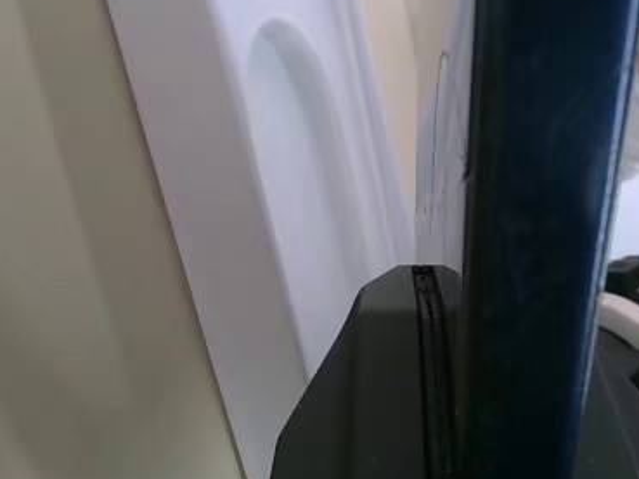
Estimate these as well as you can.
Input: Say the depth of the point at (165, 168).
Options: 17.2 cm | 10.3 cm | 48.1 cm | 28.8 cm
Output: 17.2 cm
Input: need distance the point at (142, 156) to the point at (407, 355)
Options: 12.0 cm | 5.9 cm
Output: 12.0 cm
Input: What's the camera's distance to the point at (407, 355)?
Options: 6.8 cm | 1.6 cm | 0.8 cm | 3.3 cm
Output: 6.8 cm
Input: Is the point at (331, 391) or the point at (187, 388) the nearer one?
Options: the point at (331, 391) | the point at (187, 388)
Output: the point at (331, 391)
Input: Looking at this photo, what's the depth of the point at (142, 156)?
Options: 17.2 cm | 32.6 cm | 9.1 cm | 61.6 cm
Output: 17.2 cm
